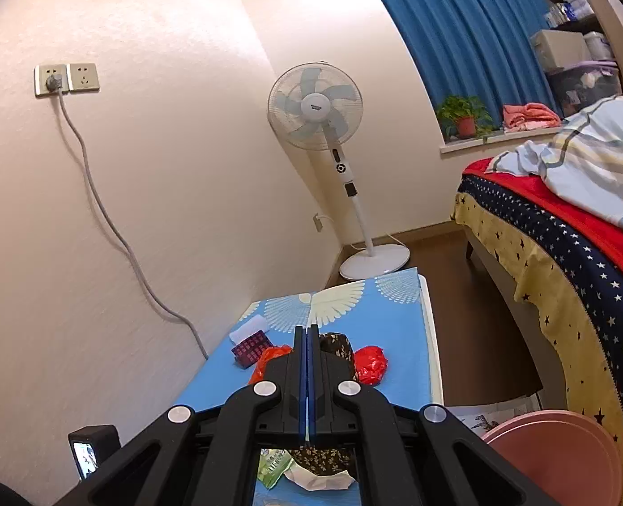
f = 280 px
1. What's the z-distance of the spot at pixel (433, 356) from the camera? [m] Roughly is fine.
Around 0.35 metres.
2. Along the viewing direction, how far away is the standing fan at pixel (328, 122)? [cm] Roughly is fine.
Around 118 centimetres.
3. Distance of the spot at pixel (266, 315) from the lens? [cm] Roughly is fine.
Around 67 centimetres.
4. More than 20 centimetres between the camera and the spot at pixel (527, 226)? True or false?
True.
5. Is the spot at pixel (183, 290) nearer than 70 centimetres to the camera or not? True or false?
True.
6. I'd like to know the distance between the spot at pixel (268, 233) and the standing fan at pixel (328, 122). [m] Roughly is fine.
Around 0.63 metres.
